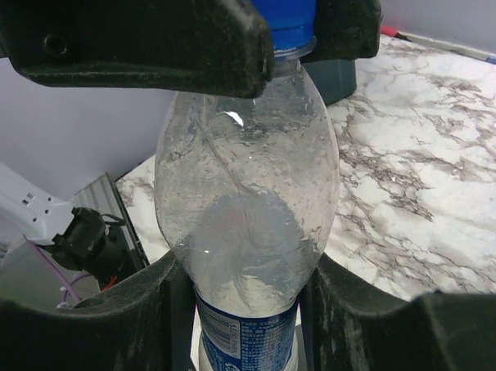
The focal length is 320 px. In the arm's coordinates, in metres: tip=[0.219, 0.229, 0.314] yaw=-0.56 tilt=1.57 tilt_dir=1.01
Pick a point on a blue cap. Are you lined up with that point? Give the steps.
Blue cap: pixel (290, 18)
Spot straight below the gripper: (251, 240)
Offset right in the picture ≈ 0.042 m
Offset up in the picture ≈ -0.007 m (measured parallel to the ground, though from here the point appears above the landing spot)
Picture right, in the arm's axes = (cos(yaw), sin(yaw)) = (cos(-0.56), sin(-0.56)) = (0.847, -0.531)
Picture up, in the arm's axes = (-sin(yaw), cos(yaw)) = (0.531, 0.847)
Move = offset right × picture right + offset up × picture up = 0.042 × (0.847, -0.531) + (-0.007) × (0.531, 0.847) = (0.032, -0.028) m
Goal = tip + move = (0.219, 0.229) + (0.032, -0.028) = (0.251, 0.201) m
Distance to move = √(0.032² + (-0.028)²) = 0.043 m
Lined up (within 0.02 m)? 0.043 ≥ 0.02, so no
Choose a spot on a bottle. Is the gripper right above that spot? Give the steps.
Bottle: pixel (246, 167)
Spot straight below the gripper: (251, 240)
Offset right in the picture ≈ 0.024 m
Offset up in the picture ≈ -0.025 m (measured parallel to the ground, though from here the point appears above the landing spot)
Picture right, in the arm's axes = (cos(yaw), sin(yaw)) = (cos(-0.56), sin(-0.56)) = (0.847, -0.531)
Picture up, in the arm's axes = (-sin(yaw), cos(yaw)) = (0.531, 0.847)
Move = offset right × picture right + offset up × picture up = 0.024 × (0.847, -0.531) + (-0.025) × (0.531, 0.847) = (0.007, -0.034) m
Goal = tip + move = (0.219, 0.229) + (0.007, -0.034) = (0.226, 0.195) m
Distance to move = √(0.007² + (-0.034)²) = 0.035 m
Lined up (within 0.02 m)? 0.035 ≥ 0.02, so no
